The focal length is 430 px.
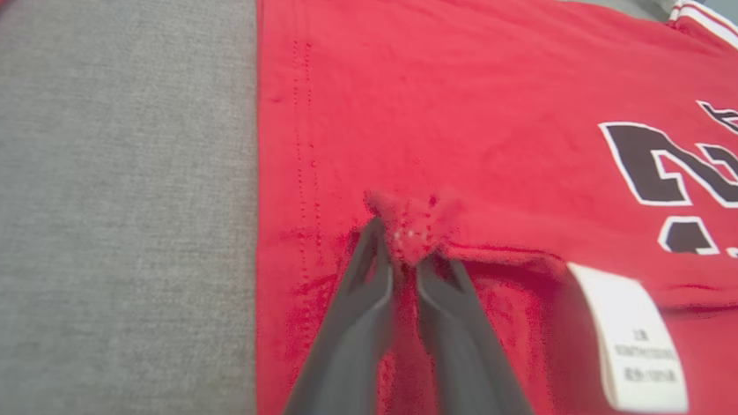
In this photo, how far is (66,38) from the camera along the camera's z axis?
0.157 m

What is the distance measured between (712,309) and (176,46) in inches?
8.24

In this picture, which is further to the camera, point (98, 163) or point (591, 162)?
point (591, 162)

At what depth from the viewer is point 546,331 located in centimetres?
12.2

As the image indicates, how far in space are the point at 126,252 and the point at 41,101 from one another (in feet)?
0.203

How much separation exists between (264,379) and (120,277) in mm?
45

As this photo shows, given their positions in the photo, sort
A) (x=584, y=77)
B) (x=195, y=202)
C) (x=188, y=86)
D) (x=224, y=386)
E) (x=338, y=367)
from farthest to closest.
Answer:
(x=584, y=77), (x=188, y=86), (x=195, y=202), (x=224, y=386), (x=338, y=367)

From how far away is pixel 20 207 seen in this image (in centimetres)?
12.0

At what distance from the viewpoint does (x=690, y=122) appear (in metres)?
0.199

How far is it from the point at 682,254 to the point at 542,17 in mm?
147

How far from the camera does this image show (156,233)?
0.402ft

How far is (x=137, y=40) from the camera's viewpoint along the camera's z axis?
0.163 m

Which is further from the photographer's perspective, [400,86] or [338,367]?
[400,86]

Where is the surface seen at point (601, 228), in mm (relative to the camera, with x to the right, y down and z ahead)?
(81, 8, 144)

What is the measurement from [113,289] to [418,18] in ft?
0.541

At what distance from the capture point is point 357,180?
0.459 feet

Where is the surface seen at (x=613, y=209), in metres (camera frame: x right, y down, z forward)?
(0.092, 0.001, 0.154)

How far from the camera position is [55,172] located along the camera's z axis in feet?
0.417

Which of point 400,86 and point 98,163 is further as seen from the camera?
point 400,86

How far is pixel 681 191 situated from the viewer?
0.165m

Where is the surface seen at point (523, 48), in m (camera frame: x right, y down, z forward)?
(0.077, -0.079, 0.206)

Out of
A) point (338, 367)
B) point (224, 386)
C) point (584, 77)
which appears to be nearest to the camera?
point (338, 367)

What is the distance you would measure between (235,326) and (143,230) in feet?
0.122
